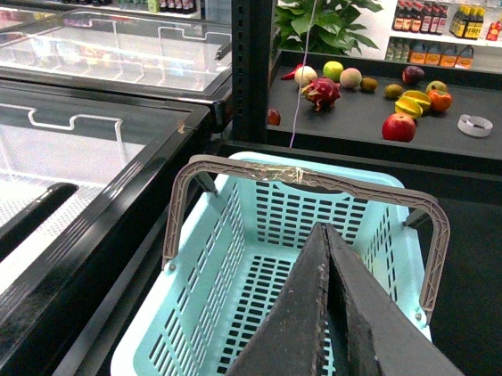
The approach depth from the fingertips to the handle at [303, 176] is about 22.4 centimeters.
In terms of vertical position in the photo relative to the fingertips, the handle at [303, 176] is further up.
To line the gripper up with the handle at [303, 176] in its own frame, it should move 1.0 centimeters to the right and 11.6 centimeters down.
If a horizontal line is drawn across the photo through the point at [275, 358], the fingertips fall above it.
